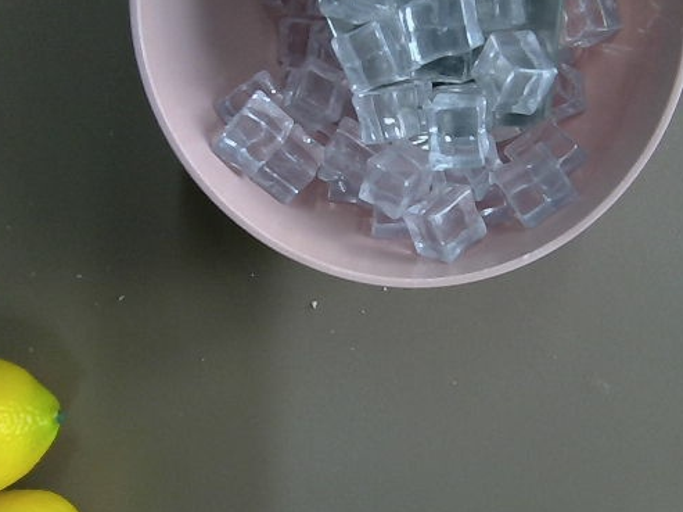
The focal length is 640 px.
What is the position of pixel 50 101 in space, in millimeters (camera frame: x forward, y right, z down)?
(327, -145, -77)

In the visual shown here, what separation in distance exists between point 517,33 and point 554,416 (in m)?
0.21

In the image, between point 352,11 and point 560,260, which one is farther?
point 560,260

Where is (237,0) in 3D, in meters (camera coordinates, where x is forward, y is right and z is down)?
(0.282, -0.046, -0.113)

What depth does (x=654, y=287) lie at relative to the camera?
1.075ft

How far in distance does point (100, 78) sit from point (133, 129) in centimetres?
3.0

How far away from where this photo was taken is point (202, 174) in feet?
0.77

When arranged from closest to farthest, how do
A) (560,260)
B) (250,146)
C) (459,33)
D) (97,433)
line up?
1. (459,33)
2. (250,146)
3. (560,260)
4. (97,433)

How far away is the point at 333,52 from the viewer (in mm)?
260

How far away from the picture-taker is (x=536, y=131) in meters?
0.25

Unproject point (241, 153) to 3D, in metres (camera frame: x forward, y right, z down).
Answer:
(0.260, -0.040, -0.041)

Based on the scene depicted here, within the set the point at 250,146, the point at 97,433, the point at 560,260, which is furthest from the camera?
the point at 97,433

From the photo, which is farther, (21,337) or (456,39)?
(21,337)

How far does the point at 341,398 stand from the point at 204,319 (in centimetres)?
8.3

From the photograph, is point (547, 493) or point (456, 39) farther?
point (547, 493)

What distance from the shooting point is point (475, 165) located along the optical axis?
23.6cm

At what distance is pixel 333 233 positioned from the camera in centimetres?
27.0

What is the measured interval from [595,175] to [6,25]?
28.9cm

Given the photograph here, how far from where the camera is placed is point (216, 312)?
1.111 feet

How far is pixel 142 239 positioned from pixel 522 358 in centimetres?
20.7

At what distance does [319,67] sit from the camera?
0.860 feet

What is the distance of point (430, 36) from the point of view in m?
0.23

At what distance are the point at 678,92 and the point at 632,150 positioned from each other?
0.03 m
